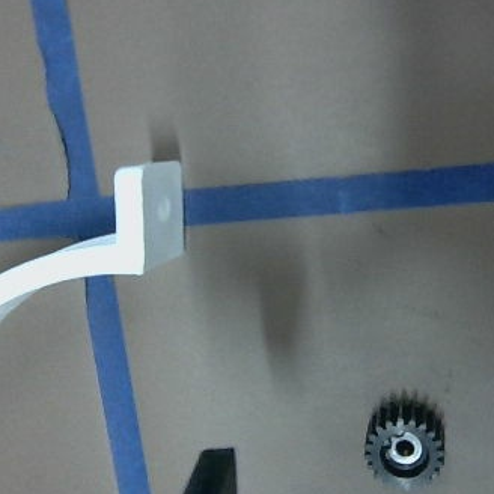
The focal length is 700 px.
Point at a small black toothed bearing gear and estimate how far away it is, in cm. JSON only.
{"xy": [404, 434], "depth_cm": 19.0}
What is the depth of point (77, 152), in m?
0.187
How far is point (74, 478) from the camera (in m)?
0.208
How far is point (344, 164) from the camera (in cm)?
18.0
